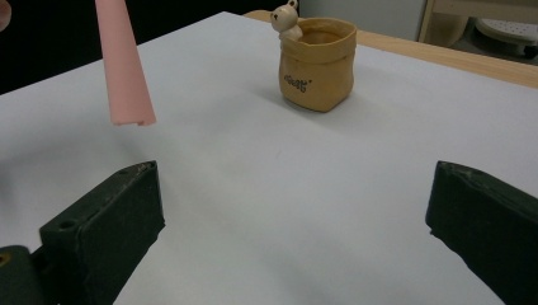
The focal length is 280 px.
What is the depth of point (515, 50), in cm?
145.2
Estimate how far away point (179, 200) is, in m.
0.241
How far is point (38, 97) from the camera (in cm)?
43.9
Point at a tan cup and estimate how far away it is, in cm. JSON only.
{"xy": [316, 57], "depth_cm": 26.2}
